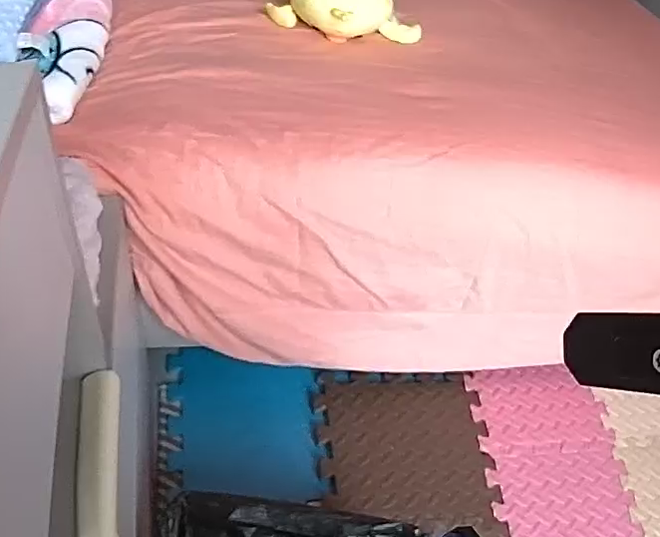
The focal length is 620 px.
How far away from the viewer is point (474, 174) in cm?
84.7

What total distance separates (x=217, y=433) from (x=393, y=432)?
0.301 metres

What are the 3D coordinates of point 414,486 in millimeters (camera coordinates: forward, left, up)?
(960, -148, -346)

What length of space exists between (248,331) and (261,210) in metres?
0.215

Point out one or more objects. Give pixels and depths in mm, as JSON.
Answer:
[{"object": "pink sheet", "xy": [430, 163], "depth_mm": 834}, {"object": "yellow plush toy", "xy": [340, 3], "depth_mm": 998}]

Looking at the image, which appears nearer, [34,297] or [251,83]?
[34,297]

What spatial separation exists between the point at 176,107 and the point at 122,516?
21.29 inches

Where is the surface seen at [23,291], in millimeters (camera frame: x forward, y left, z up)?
(292, 158, -9)

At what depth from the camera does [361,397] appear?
107.3 cm

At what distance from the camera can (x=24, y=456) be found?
27.1 centimetres

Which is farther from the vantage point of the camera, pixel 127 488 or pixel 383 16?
pixel 383 16

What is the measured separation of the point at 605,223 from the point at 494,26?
52.7 centimetres

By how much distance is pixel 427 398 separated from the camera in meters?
1.087

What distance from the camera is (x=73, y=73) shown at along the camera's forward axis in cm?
77.8

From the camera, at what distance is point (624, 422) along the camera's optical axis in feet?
3.668

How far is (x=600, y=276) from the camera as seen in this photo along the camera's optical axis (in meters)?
0.973

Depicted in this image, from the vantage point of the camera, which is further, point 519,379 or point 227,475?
point 519,379

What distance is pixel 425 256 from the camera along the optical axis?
2.932 ft
